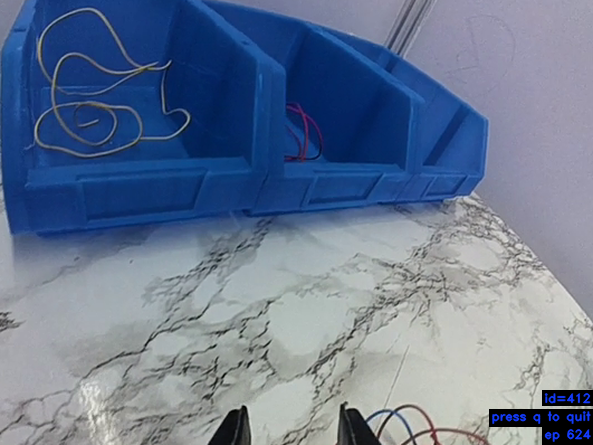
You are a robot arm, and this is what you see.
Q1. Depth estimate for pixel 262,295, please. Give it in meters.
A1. 0.233 metres.

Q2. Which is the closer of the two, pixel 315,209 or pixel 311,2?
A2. Pixel 315,209.

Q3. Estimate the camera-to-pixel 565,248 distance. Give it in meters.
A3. 0.455 metres.

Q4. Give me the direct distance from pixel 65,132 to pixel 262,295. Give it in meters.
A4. 0.209 metres.

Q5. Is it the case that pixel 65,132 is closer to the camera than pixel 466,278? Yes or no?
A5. Yes.

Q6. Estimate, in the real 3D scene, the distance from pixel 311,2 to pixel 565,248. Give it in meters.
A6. 0.521 metres.

